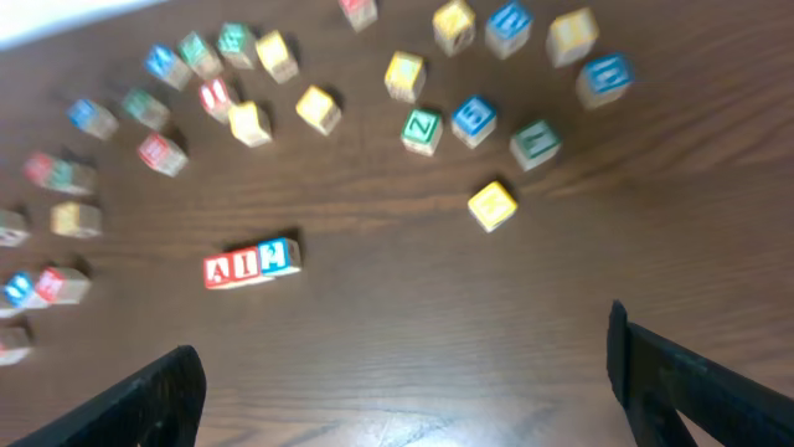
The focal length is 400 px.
Input: If columns are counted from the image's right edge, is the yellow cube seen at (279,63)'s column number minus the block seen at (491,204)'s positive or negative?
Output: Positive
Input: Reading the scene left to right like a line of text, which comes first, the plain-faced cube seen at (575,29) or the yellow cube seen at (279,63)?
Output: The yellow cube
